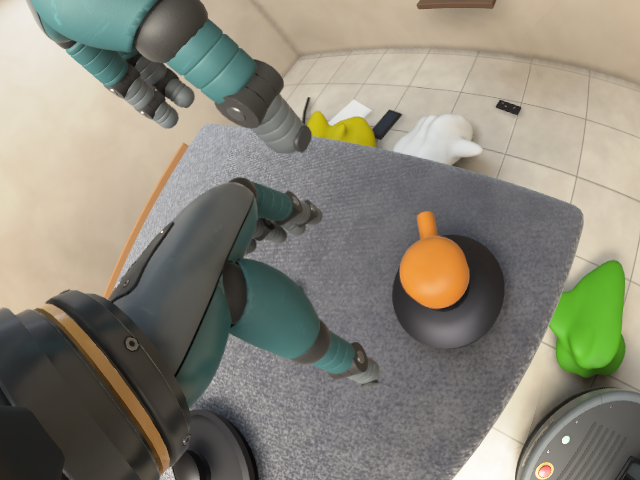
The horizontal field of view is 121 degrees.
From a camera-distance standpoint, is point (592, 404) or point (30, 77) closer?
point (592, 404)

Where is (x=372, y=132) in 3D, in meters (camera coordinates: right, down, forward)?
(0.244, -0.499, 1.334)

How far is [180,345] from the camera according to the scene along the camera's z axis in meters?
0.07

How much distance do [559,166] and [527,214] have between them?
91.0cm

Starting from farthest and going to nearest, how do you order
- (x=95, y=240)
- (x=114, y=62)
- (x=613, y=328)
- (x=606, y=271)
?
(x=95, y=240) > (x=606, y=271) > (x=613, y=328) > (x=114, y=62)

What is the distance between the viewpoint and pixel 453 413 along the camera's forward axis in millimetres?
246

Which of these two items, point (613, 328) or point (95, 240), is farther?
point (95, 240)

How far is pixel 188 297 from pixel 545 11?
1.56m

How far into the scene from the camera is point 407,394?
0.28m

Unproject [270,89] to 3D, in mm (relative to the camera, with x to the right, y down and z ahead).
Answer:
(-15, -46, 85)

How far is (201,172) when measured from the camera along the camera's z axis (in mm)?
703

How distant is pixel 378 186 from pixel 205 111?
1.85 m

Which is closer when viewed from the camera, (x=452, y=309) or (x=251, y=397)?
(x=452, y=309)

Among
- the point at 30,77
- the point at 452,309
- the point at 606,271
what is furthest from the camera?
the point at 30,77

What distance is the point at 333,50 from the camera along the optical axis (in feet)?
6.26

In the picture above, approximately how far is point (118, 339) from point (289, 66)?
2.51m

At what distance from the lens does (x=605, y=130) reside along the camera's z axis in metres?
0.76

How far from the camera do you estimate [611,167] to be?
724 millimetres

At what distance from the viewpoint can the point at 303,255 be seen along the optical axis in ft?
1.39

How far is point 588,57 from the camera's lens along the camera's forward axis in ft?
2.62

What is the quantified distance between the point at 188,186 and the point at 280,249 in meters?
0.41

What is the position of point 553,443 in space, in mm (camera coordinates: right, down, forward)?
(545, 475, 443)

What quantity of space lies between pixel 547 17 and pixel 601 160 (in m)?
0.67
